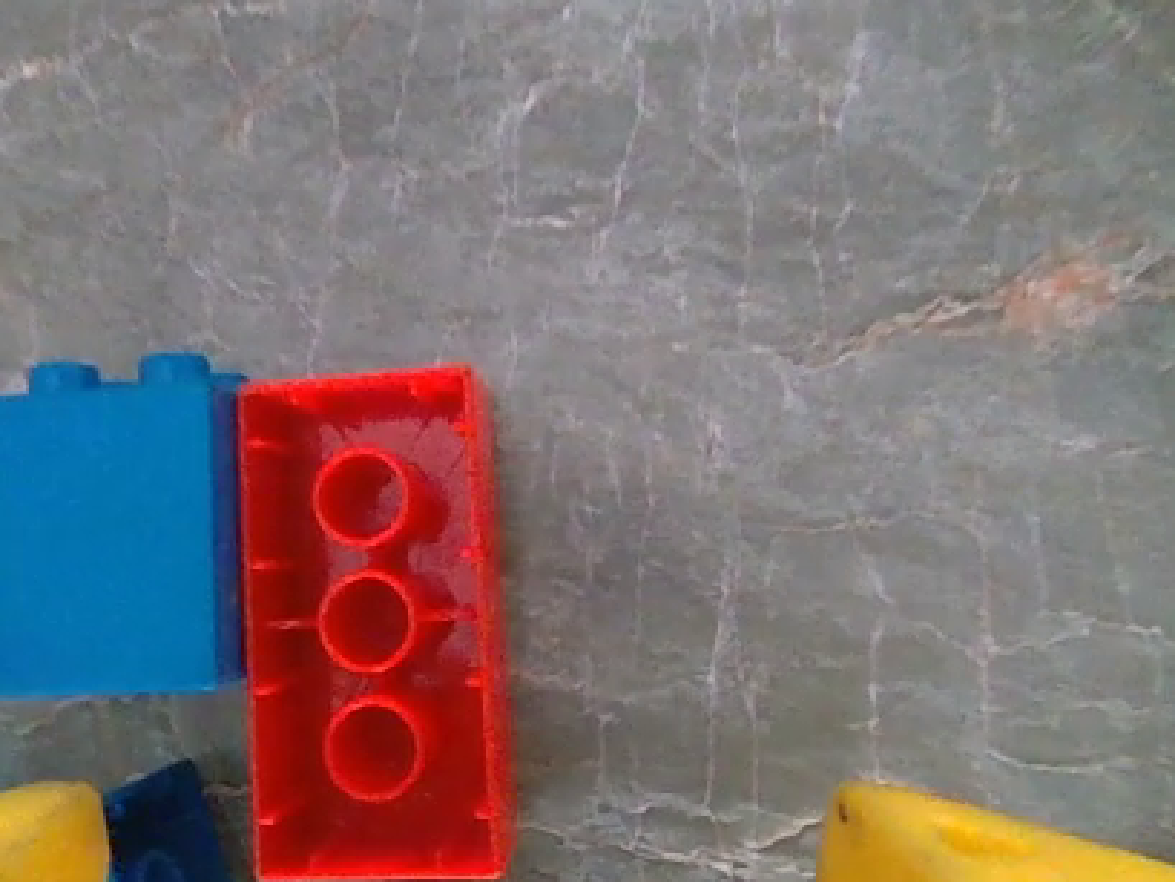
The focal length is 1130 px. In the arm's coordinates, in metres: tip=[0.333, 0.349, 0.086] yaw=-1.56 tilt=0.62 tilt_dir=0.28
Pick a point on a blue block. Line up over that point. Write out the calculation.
Blue block: at (107, 530)
Going straight down, the gripper lands at: (552, 732)
Gap right in the picture ≈ -0.052 m
Gap up in the picture ≈ 0.028 m
Picture right, in the arm's axes = (cos(yaw), sin(yaw)) = (cos(-1.56), sin(-1.56)) = (0.011, -1.000)
Picture up, in the arm's axes = (-sin(yaw), cos(yaw)) = (1.000, 0.011)
Move = gap right · picture right + gap up · picture up = -0.052 · (0.011, -1.000) + 0.028 · (1.000, 0.011) = (0.027, 0.052) m
Goal = tip + move = (0.333, 0.349) + (0.027, 0.052) = (0.360, 0.401) m
Distance to move = √(0.027² + 0.052²) = 0.059 m
Lined up already (within 0.02 m)? 0.059 ≥ 0.02, so no
